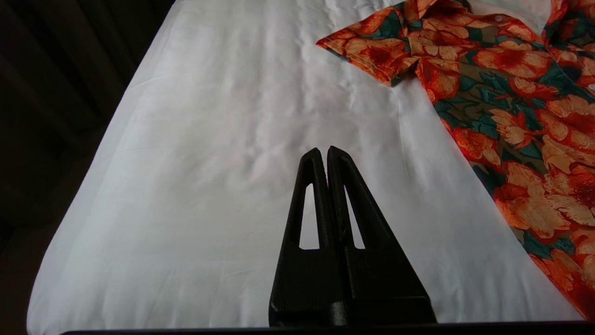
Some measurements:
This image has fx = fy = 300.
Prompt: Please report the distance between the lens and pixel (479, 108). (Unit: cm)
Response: about 41.8 cm

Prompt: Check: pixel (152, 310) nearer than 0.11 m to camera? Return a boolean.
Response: false

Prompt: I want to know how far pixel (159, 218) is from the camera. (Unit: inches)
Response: about 12.6 in

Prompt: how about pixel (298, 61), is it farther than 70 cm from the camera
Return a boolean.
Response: false

